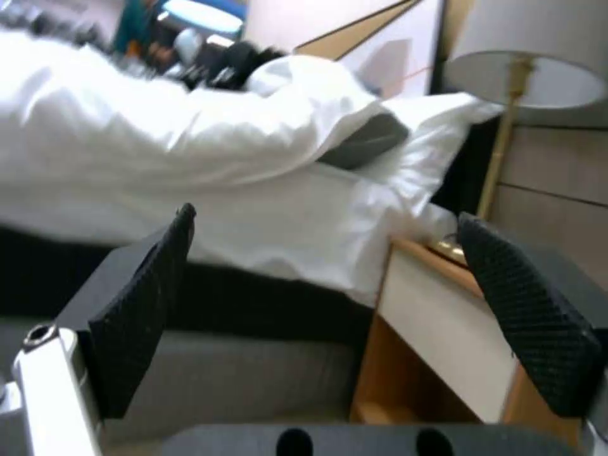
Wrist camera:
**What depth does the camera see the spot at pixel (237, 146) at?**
Approximately 55.2 cm.

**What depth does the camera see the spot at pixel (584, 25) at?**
Approximately 52.4 cm.

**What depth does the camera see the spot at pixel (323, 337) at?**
Approximately 80.6 cm.

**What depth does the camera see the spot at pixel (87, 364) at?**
Approximately 7.3 cm.

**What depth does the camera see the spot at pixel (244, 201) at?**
Approximately 60.2 cm.

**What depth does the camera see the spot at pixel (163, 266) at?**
Approximately 10.0 cm.

